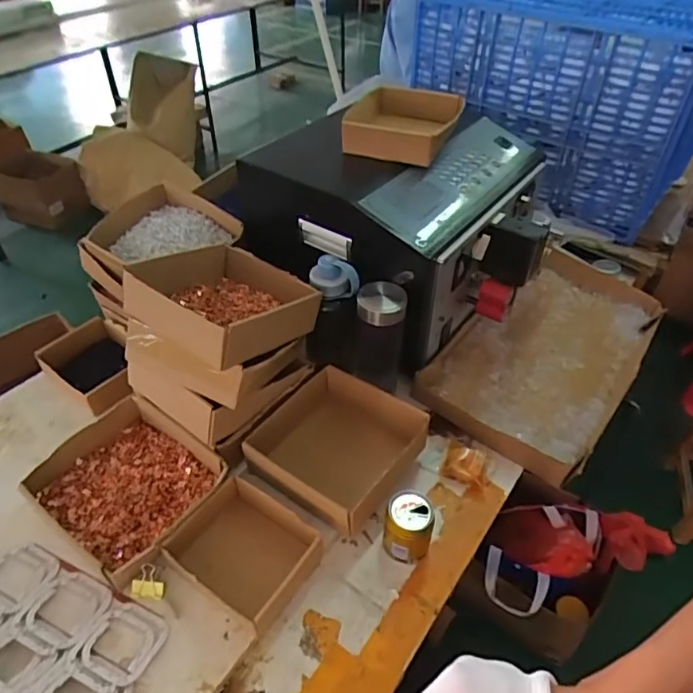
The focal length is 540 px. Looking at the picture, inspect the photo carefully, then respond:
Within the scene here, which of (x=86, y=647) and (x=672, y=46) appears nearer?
(x=86, y=647)

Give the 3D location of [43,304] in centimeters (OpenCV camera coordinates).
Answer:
(-106.0, -14.6, 189.5)

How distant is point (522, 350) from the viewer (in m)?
0.986

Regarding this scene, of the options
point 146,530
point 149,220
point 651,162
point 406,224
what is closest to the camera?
point 146,530

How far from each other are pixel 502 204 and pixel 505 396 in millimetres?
318

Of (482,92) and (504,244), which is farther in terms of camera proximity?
(482,92)

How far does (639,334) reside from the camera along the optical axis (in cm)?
101.4

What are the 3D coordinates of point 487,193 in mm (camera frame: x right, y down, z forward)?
(226, -245, 865)

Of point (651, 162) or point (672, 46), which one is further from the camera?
point (651, 162)

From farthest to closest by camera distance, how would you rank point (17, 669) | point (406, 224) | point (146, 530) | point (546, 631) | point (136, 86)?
point (136, 86)
point (546, 631)
point (406, 224)
point (146, 530)
point (17, 669)

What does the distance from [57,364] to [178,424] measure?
0.294 m

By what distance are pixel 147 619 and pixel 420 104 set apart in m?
0.871

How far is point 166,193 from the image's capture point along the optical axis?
0.972 metres

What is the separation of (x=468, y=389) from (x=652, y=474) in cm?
98.8

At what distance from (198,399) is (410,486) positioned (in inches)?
13.61

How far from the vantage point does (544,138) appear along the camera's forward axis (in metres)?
1.125

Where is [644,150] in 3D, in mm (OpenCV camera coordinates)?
(573, -377, 1044)

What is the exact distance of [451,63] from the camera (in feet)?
3.810

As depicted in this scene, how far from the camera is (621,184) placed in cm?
112.0

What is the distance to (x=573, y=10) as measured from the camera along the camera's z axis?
3.333 ft

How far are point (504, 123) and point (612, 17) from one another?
25.3cm

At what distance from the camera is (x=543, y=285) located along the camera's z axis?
1.079 m

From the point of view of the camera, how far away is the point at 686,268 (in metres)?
1.692
